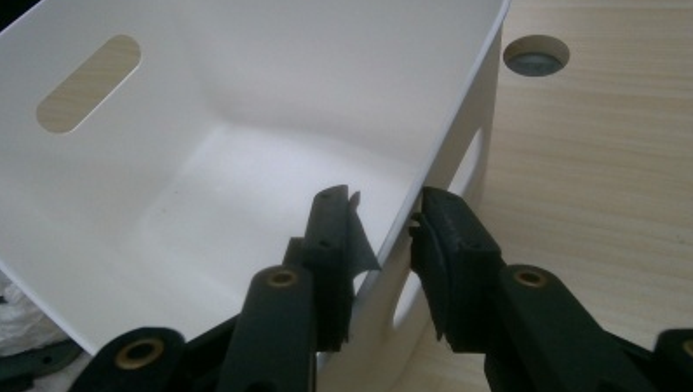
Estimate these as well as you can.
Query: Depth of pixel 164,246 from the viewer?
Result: Somewhere near 27.5 cm.
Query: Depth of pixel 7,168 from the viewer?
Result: Somewhere near 22.7 cm.
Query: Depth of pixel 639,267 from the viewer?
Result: Somewhere near 20.5 cm.
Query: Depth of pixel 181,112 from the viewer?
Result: Somewhere near 29.7 cm.
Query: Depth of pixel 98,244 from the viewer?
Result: Somewhere near 25.5 cm.
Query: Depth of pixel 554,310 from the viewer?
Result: Somewhere near 5.9 cm.
